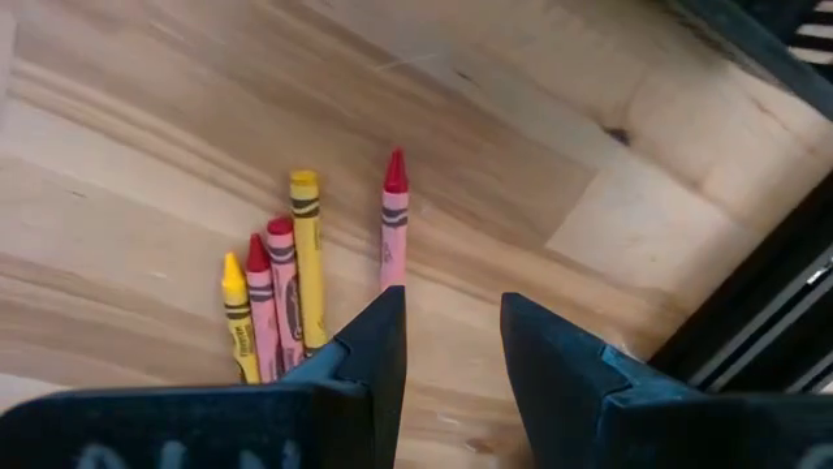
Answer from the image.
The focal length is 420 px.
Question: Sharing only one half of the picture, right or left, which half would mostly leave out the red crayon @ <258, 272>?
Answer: Right.

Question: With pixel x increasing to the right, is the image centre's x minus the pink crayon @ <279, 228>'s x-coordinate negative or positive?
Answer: Positive.

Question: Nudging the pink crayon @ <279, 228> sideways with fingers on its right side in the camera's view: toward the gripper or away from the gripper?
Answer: Away from the gripper.

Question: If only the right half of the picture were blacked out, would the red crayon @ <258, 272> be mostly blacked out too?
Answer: No.

